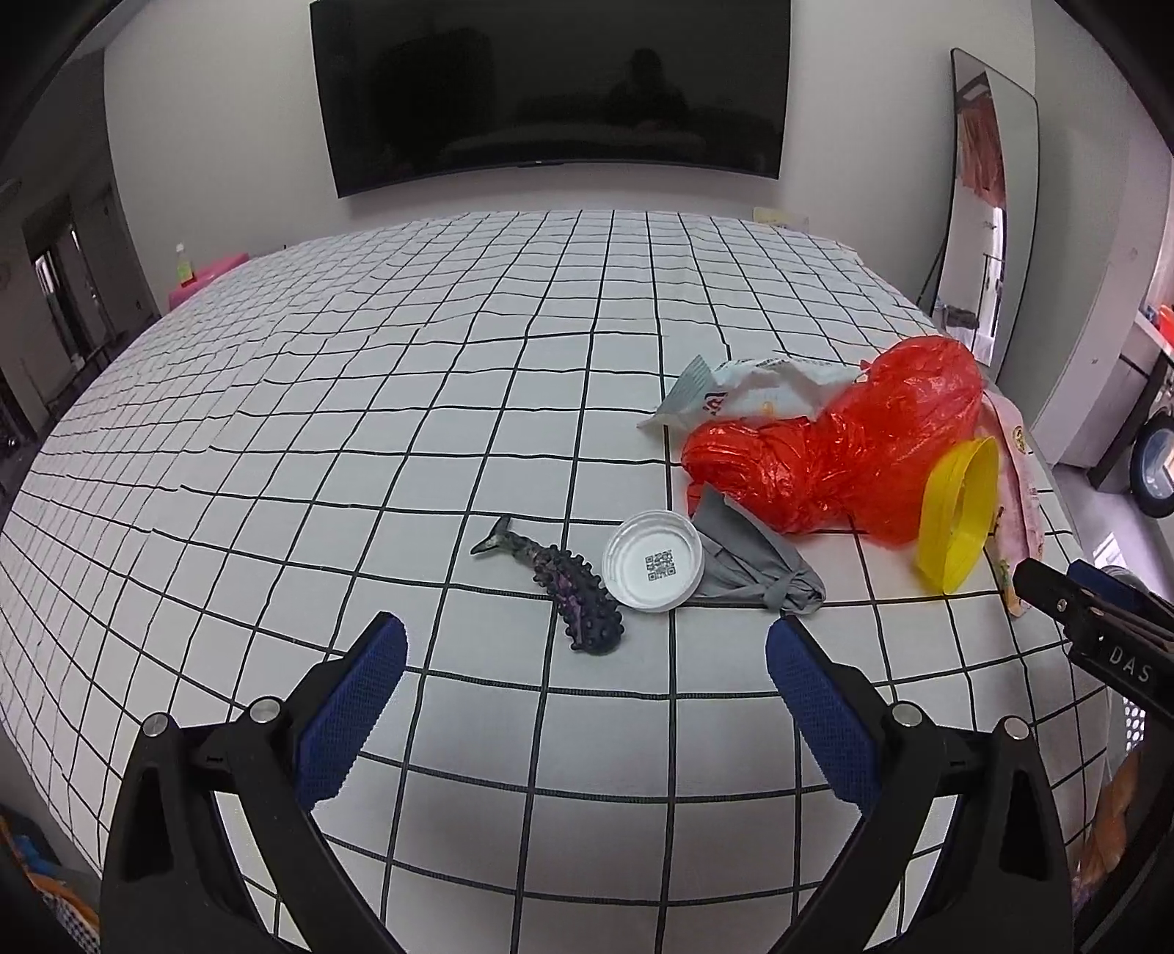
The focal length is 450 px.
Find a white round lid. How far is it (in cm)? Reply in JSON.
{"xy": [654, 561], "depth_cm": 17.7}
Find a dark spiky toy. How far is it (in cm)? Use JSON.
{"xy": [588, 610], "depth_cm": 15.9}
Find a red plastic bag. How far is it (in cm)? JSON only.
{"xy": [858, 465], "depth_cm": 16.3}
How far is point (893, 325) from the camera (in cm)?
33.9
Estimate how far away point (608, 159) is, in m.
1.037
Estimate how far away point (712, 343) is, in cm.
29.7
